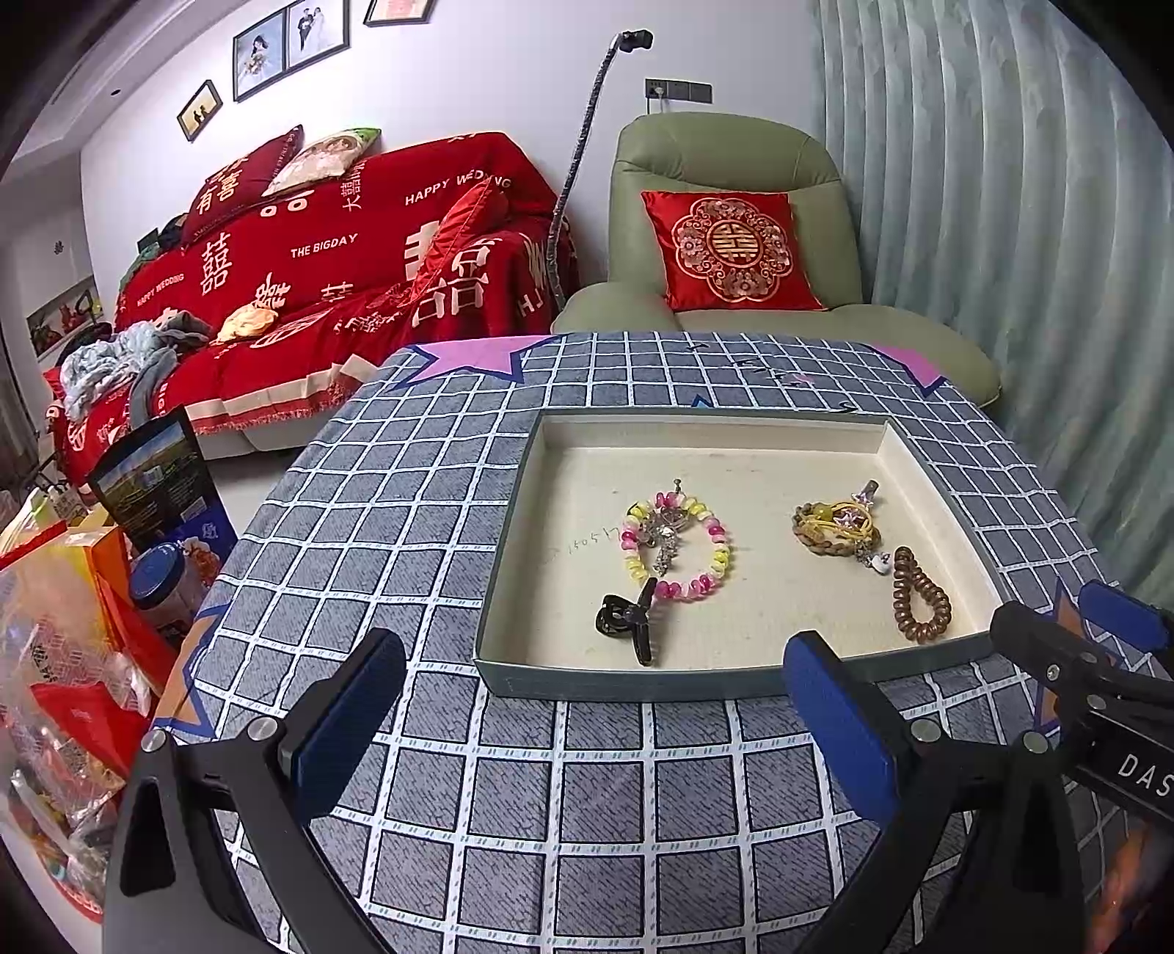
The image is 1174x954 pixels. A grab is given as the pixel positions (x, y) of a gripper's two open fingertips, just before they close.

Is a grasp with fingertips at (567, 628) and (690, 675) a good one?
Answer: No

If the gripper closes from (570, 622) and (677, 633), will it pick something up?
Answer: Yes

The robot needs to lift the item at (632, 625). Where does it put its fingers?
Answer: [[575, 620], [671, 629]]

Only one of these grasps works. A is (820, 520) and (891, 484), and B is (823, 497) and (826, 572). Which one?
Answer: B

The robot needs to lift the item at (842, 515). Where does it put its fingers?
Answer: [[795, 551], [882, 511]]

